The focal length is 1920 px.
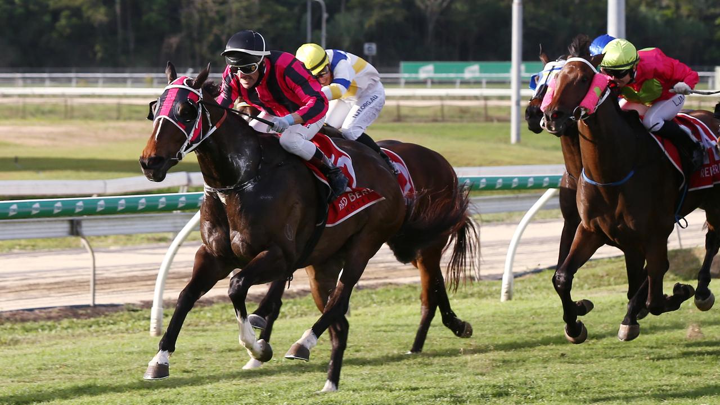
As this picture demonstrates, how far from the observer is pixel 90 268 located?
18250 millimetres

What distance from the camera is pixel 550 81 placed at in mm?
10430

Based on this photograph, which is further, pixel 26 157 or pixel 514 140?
pixel 514 140

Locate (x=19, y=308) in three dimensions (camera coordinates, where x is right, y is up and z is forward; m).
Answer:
(-2.63, -0.82, 14.83)

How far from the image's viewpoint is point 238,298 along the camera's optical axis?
9320mm

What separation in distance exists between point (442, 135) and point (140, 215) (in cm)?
3191

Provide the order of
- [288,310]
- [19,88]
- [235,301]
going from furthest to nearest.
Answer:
[19,88] → [288,310] → [235,301]

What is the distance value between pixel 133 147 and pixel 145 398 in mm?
33663

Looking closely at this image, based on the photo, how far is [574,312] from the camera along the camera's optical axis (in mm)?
11781

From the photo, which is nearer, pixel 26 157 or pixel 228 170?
pixel 228 170

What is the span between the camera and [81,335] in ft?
44.4

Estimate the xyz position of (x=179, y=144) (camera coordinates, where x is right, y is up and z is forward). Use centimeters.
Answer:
(-85, 27, 898)

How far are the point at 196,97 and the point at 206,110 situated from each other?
21cm

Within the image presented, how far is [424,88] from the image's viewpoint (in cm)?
7806

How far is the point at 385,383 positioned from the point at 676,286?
9.54 feet

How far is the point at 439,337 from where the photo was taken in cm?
1348

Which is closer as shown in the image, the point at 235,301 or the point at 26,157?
the point at 235,301

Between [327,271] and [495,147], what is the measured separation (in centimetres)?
3178

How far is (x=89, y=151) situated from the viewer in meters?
40.9

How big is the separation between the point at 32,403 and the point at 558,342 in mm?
4410

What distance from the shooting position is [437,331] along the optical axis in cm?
1396

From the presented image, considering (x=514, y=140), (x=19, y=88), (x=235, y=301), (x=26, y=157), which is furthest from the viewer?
(x=19, y=88)

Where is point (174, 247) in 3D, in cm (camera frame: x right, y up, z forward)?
(-129, -31, 1325)
